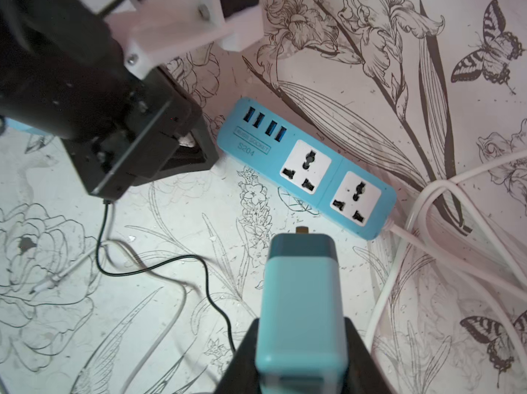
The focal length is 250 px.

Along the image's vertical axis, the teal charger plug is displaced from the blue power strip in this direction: down.
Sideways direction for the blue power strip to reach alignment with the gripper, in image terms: right.
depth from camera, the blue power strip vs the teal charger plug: farther
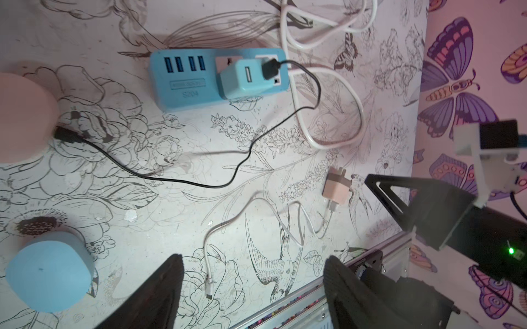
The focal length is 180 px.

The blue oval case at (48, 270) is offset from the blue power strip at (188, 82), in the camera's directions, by 3.8 inches to the left, 6.0 inches down and 1.4 inches back.
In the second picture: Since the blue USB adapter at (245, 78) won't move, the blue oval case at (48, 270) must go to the right in the image to meet it.
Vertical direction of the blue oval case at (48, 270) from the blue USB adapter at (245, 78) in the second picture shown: down
